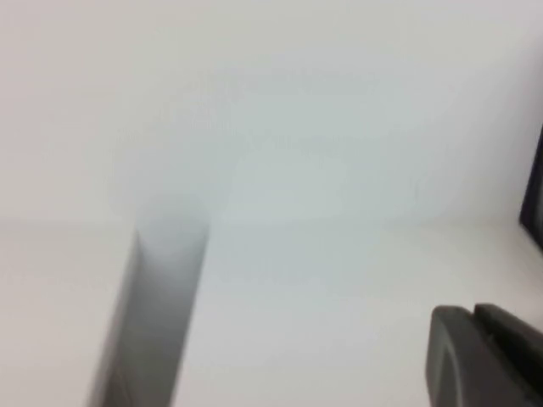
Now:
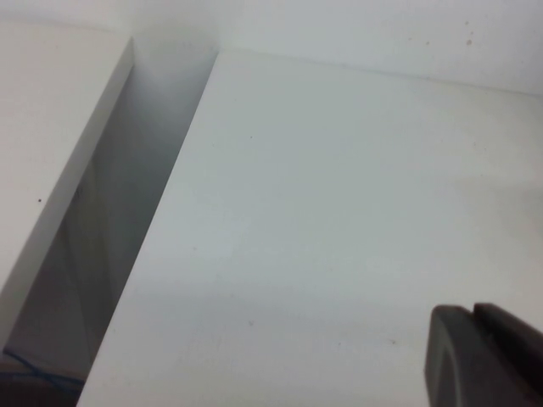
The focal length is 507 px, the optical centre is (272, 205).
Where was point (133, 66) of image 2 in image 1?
[141, 253]
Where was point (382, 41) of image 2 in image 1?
[344, 200]
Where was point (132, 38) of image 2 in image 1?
[138, 231]
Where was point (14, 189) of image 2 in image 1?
out of view
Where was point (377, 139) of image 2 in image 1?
[353, 297]
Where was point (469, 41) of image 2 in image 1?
[416, 189]
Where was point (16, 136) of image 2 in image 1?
[57, 358]
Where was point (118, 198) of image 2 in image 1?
[141, 359]
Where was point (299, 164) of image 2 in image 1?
[290, 337]
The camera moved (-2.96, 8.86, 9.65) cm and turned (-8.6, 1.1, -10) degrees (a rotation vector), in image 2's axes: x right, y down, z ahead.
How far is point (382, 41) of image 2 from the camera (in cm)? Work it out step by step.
In image 1: (344, 200)
Lens distortion: small
Without the rotation = (344, 200) rotated by (8.6, -1.1, 10) degrees = (341, 136)
Parallax in y = 136 - 41 = 95 px
Pixels from centre = 136 - 205 = -69 px
Depth = (focal length * move down - pixels from centre * move ahead) / parallax = (507 * 8.86 - (-69) * 9.65) / 95 = (4492.02 - (-665.85)) / 95 = 5157.87 / 95 = 54.3 cm
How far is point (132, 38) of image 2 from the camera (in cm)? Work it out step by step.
In image 1: (138, 231)
Lens distortion: small
Without the rotation = (138, 231) rotated by (8.6, -1.1, 10) degrees = (131, 130)
Parallax in y = 130 - 38 = 92 px
Pixels from centre = 130 - 205 = -75 px
Depth = (focal length * move down - pixels from centre * move ahead) / parallax = (507 * 8.86 - (-75) * 9.65) / 92 = (4492.02 - (-723.75)) / 92 = 5215.77 / 92 = 56.7 cm
